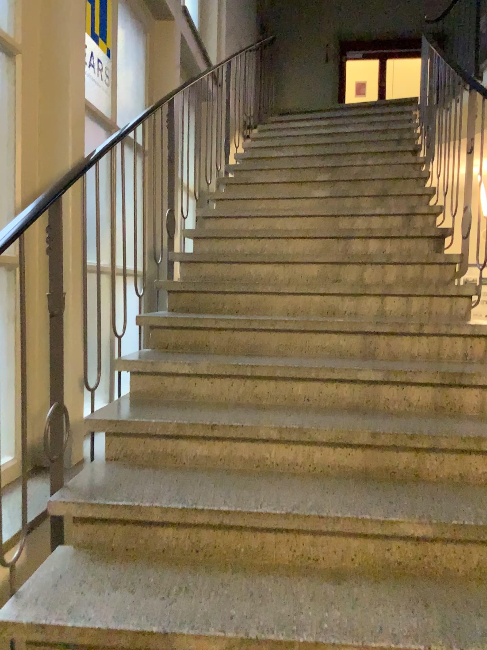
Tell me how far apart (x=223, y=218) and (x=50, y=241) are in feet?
6.64

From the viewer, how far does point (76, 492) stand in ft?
5.46

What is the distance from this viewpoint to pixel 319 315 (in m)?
2.53

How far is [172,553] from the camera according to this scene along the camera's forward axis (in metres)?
1.56

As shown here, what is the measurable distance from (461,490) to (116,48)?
3.49 meters

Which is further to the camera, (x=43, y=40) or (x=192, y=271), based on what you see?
(x=192, y=271)

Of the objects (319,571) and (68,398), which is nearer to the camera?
(319,571)

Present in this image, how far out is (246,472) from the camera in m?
1.84

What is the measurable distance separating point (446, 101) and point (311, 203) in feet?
3.40

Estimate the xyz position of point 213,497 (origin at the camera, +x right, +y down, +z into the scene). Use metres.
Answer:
(-0.09, 0.54, 1.63)

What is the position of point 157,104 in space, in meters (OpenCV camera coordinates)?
(-0.45, -1.14, 2.87)

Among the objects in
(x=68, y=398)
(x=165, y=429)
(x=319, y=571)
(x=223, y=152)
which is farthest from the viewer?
(x=223, y=152)

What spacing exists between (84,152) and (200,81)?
2.10 meters

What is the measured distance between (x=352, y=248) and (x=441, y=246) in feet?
1.71

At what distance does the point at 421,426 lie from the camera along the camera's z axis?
1895 millimetres

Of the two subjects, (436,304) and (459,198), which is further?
(459,198)

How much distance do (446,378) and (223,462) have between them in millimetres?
916

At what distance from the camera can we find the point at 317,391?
2074 millimetres

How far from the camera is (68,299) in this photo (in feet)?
5.49

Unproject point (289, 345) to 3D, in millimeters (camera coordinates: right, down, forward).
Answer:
(200, 118, 2309)

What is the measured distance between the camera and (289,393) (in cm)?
208

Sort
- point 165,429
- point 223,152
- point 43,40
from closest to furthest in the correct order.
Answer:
point 165,429, point 43,40, point 223,152

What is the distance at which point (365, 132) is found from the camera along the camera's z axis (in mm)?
4965
